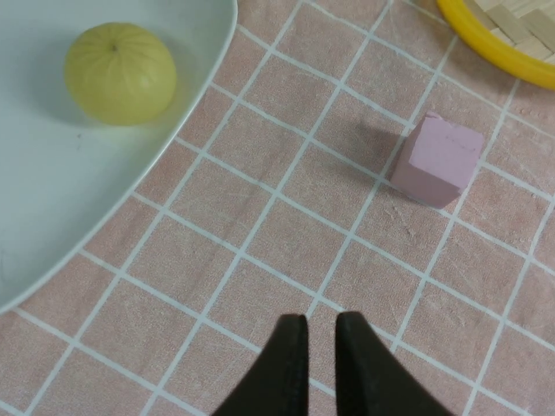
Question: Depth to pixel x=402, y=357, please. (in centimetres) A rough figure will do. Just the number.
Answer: 27

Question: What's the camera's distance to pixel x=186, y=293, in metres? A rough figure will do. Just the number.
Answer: 0.28

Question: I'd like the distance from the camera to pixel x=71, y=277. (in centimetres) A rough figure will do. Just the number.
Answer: 27

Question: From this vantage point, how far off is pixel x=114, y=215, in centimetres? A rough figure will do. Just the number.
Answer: 28

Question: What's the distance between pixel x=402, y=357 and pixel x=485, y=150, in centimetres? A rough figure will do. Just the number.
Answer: 13

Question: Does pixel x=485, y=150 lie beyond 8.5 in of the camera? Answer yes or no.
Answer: yes

